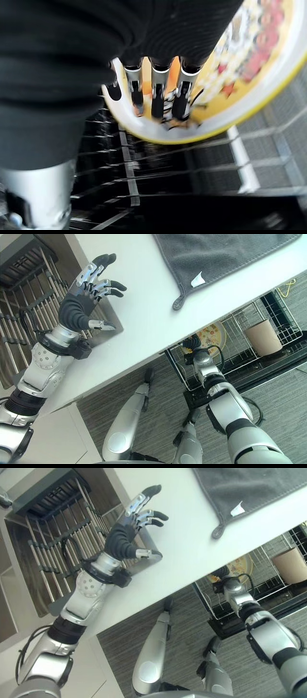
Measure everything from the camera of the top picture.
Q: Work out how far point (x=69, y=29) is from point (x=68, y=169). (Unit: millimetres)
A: About 65 millimetres.
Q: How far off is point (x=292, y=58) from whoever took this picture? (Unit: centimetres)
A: About 12.9 centimetres.
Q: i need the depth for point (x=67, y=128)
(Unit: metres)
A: About 0.062 metres.
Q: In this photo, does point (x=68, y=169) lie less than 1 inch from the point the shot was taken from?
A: No.
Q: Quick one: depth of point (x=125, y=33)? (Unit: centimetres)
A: About 5.8 centimetres.
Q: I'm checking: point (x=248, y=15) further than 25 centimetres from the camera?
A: No.
